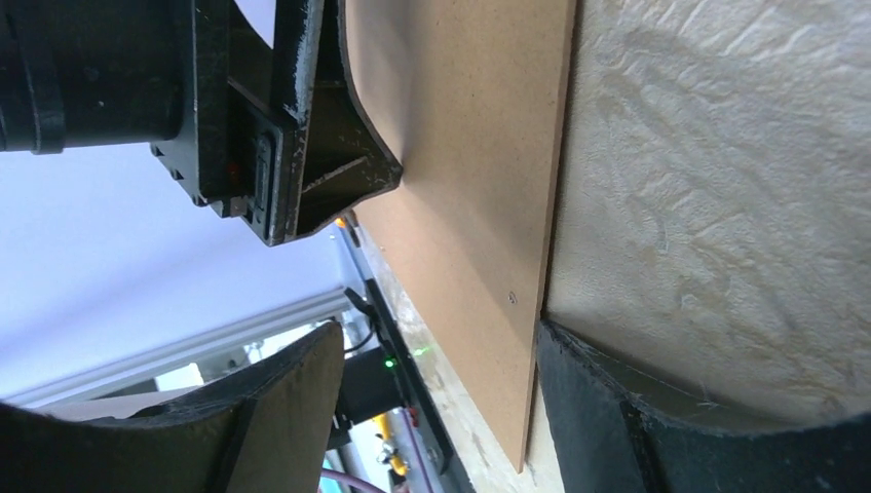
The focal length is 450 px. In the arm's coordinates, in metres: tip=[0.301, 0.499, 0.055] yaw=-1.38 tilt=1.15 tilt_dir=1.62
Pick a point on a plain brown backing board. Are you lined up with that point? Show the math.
Plain brown backing board: at (461, 61)
Where the gripper would land, going straight down: (516, 304)
Offset right in the picture ≈ -0.042 m
Offset up in the picture ≈ 0.072 m
Picture right, in the arm's axes = (cos(yaw), sin(yaw)) = (cos(-1.38), sin(-1.38)) = (0.190, -0.982)
Picture up, in the arm's axes = (-sin(yaw), cos(yaw)) = (0.982, 0.190)
Move = offset right * picture right + offset up * picture up = -0.042 * (0.190, -0.982) + 0.072 * (0.982, 0.190) = (0.063, 0.055) m
New position = tip + move = (0.301, 0.499) + (0.063, 0.055) = (0.364, 0.554) m
Distance to move = sqrt(0.063^2 + 0.055^2) = 0.084 m
Lined up (within 0.02 m)? 0.084 >= 0.02, so no
